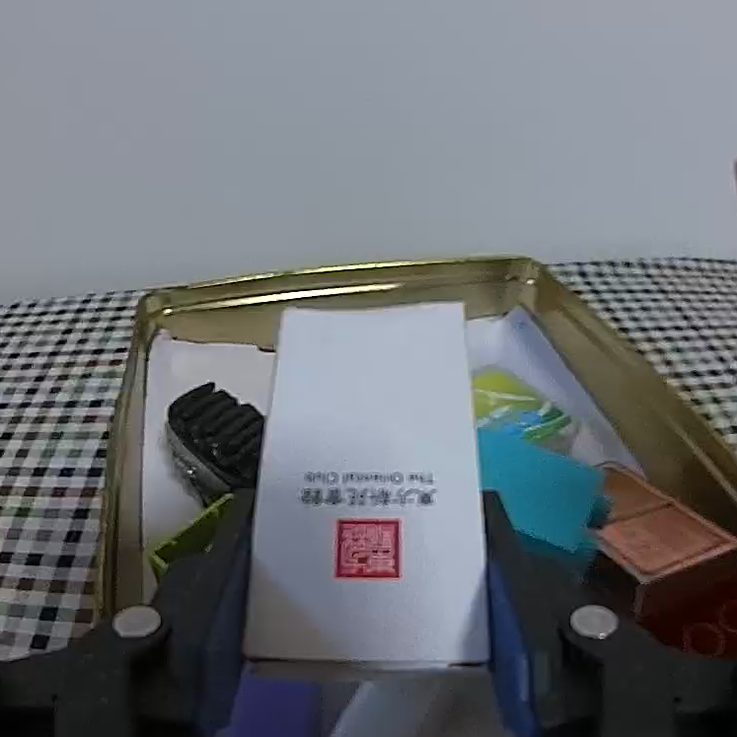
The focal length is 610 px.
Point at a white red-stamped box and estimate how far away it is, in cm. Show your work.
Position in the image: (368, 480)
Endpoints: (257, 487), (479, 487)
Size in pixels = 479 - 257 = 222 px
Real size: about 4.2 cm
Depth = focal length * real size / size in pixels = 610 * 4.2 / 222 = 11.5 cm
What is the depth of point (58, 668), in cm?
7.1
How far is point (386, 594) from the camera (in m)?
0.10
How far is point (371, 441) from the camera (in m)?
0.11
